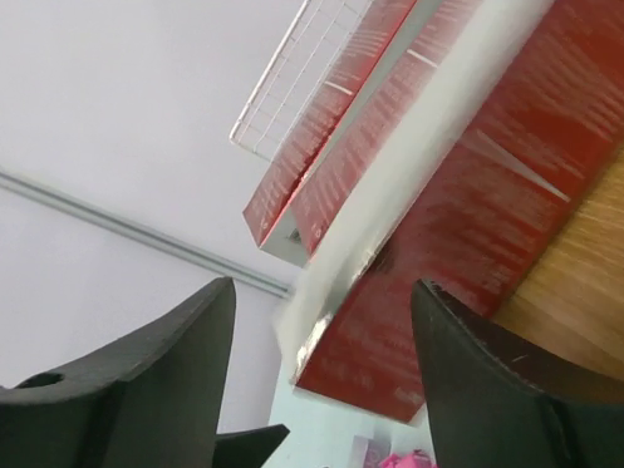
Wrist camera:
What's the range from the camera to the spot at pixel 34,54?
Close to 60.4 cm.

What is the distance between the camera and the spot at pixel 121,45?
Roughly 56.3 cm from the viewpoint.

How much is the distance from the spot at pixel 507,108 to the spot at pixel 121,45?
It comes to 52.6 cm.

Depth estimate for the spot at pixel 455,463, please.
9.7 cm, roughly.

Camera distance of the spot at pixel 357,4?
32.4 cm or so.

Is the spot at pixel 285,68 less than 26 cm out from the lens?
No

